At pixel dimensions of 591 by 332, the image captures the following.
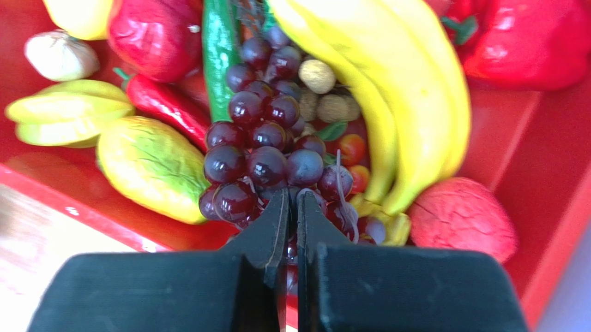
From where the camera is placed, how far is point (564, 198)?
18.3 centimetres

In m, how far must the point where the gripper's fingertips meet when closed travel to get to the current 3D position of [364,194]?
0.108

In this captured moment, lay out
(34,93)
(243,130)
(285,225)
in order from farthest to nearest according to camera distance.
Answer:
(34,93)
(243,130)
(285,225)

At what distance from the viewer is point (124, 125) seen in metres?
0.222

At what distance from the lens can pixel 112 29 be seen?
0.689 ft

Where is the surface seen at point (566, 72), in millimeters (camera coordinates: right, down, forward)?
(185, -62, 198)

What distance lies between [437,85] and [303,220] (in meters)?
0.130

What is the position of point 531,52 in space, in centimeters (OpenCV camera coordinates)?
(15.3, -7.2, 18.8)

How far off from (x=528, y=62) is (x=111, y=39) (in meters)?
0.286

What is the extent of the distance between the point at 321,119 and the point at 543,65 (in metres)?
0.149

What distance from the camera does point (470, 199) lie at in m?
0.197

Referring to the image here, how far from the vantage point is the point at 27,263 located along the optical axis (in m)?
0.303

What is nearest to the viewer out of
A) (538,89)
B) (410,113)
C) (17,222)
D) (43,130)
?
(410,113)

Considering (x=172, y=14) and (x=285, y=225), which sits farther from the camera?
(x=172, y=14)

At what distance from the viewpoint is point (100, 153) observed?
0.220 m

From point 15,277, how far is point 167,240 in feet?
0.740

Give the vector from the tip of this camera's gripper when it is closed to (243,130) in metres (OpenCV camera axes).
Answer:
(-0.026, -0.036, 0.014)

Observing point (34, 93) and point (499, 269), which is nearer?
point (499, 269)

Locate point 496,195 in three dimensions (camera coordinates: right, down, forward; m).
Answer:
(0.171, 0.026, 0.246)

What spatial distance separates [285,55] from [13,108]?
0.223 metres

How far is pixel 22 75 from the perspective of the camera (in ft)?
0.813

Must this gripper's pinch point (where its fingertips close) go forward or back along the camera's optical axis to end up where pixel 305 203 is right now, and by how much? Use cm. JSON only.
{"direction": "back", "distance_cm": 2.7}

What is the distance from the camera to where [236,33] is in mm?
212

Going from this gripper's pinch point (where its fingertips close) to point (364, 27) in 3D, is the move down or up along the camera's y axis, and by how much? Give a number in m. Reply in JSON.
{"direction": "up", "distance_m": 0.089}

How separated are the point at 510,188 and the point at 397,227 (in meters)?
0.105

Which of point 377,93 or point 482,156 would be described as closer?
point 377,93

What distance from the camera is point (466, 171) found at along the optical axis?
254 mm
